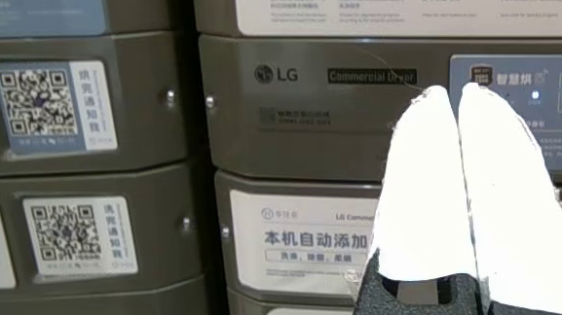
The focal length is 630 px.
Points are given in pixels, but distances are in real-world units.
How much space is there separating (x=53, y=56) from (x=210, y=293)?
0.951 ft

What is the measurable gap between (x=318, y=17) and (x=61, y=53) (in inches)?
9.26

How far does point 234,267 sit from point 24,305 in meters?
0.218

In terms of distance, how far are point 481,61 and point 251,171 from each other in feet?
0.761

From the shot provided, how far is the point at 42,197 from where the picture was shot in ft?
2.163

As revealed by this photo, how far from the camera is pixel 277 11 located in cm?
53.5

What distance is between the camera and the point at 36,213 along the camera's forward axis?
0.666 meters

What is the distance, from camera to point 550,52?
19.09 inches

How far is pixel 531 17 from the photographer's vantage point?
47.9 centimetres

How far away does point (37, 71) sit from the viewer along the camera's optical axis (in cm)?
61.3

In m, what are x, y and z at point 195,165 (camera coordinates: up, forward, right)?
(-0.007, 0.666, -0.082)

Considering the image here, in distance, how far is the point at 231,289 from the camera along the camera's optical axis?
670 mm

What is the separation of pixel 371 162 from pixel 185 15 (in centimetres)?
22.6

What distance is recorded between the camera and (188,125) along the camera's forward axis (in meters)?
0.649

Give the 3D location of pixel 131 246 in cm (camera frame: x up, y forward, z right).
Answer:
(-8.7, 67.1, -14.2)

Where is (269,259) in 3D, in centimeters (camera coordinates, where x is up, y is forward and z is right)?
(-9.7, 62.7, -0.8)

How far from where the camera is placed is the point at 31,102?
2.051ft

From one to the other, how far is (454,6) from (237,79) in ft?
0.653
